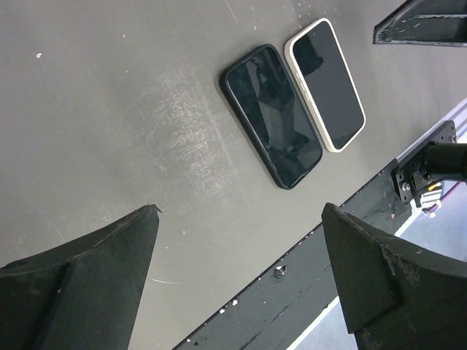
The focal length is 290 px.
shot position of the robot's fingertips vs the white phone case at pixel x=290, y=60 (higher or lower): lower
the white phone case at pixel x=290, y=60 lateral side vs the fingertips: right
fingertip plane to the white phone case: 0.22 metres
